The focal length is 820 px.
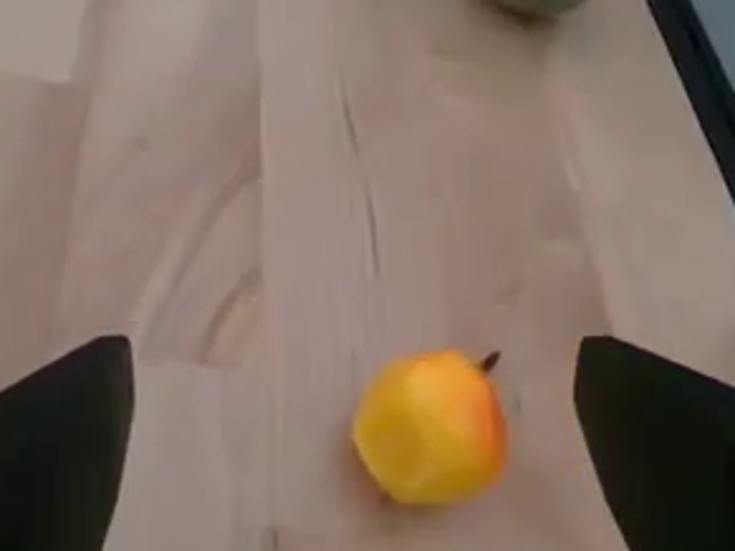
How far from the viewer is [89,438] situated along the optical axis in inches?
3.41

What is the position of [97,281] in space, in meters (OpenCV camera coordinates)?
(-0.063, 0.001, 0.184)

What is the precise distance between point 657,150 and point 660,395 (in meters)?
0.20

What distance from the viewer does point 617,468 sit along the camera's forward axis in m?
0.10

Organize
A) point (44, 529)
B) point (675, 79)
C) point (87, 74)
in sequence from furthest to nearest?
point (675, 79)
point (87, 74)
point (44, 529)

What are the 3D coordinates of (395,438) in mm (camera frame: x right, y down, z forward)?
(5, 32, 164)

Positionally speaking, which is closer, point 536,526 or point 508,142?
point 536,526

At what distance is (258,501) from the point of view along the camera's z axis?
169 millimetres

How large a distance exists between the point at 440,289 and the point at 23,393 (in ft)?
0.47

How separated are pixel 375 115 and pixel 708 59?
146 millimetres

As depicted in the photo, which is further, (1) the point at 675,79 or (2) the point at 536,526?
(1) the point at 675,79

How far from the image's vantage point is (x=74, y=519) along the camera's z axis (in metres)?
0.08

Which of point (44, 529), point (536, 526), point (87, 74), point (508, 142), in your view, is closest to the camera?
point (44, 529)

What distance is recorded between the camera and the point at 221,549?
16.2cm

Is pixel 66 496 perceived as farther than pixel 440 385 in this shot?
No

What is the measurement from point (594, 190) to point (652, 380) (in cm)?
16.8

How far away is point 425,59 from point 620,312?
0.10 meters

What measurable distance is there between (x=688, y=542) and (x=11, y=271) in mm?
148

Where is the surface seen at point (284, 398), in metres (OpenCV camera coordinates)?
(-0.019, 0.027, 0.184)

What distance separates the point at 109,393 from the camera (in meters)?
0.09

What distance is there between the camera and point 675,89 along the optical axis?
11.68 inches

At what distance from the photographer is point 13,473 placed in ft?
0.23

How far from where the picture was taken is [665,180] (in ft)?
0.88
